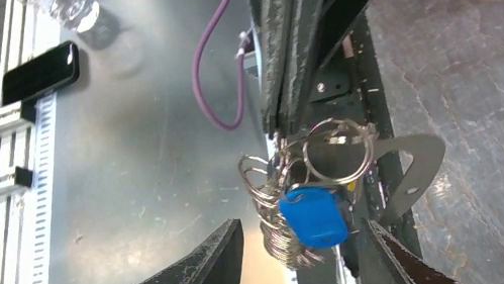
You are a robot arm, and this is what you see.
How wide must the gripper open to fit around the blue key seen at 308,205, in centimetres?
It's about 2.0 cm across.
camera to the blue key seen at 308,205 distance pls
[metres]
Close to 0.166 m.
